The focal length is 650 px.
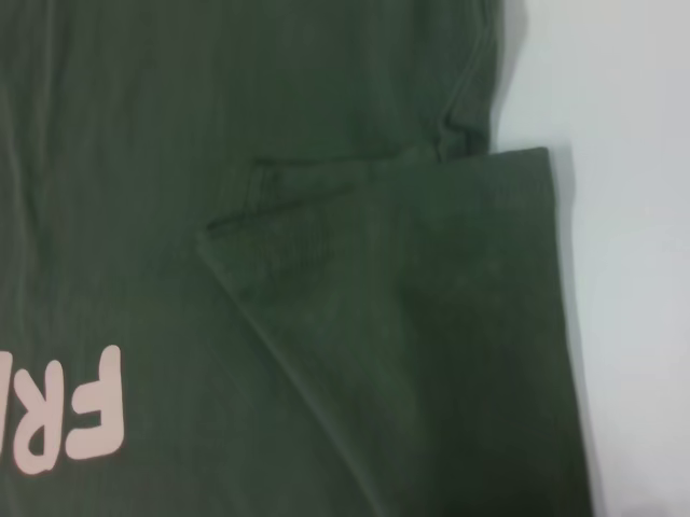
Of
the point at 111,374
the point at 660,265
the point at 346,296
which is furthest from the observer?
the point at 111,374

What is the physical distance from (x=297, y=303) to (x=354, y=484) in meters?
0.065

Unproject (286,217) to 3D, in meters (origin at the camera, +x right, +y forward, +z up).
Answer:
(-0.024, 0.246, 0.016)

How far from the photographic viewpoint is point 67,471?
0.945 feet

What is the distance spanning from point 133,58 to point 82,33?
47 mm

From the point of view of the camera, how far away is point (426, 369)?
0.209 meters

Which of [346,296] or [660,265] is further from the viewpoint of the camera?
[346,296]

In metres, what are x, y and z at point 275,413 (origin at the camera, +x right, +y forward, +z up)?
(-0.028, 0.241, -0.056)

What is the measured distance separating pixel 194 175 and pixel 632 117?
0.579 feet

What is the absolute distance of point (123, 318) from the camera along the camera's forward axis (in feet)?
0.949

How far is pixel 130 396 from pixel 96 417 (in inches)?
0.86

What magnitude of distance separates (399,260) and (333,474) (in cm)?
7.7

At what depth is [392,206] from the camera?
22.5cm

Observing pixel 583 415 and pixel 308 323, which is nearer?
pixel 583 415

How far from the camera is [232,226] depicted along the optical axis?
0.257m

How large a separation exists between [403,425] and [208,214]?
12.7cm

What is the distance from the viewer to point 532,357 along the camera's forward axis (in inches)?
7.90

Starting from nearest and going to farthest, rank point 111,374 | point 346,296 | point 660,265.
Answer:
point 660,265, point 346,296, point 111,374

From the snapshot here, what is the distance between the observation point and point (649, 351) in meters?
0.188

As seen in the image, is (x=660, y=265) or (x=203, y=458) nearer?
(x=660, y=265)

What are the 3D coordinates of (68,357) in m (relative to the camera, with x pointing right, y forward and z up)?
(-0.129, 0.302, -0.044)

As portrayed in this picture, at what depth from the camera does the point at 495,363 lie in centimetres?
20.3

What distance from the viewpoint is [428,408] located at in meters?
0.205
